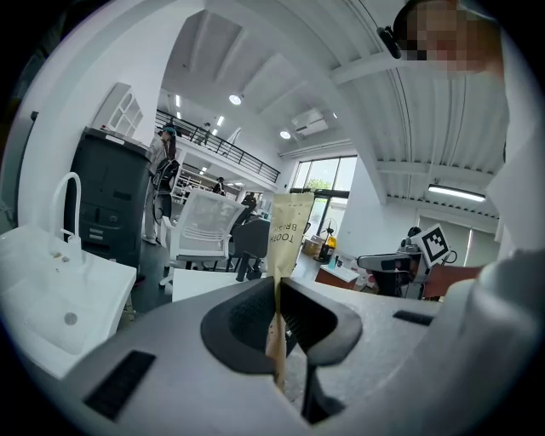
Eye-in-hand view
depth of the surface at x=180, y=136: 4.05 m
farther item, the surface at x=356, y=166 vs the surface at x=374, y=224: the surface at x=356, y=166
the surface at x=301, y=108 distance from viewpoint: 4.26 m
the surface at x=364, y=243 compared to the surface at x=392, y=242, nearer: the surface at x=392, y=242
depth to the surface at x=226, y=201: 0.87 m
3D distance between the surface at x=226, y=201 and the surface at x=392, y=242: 4.42 m
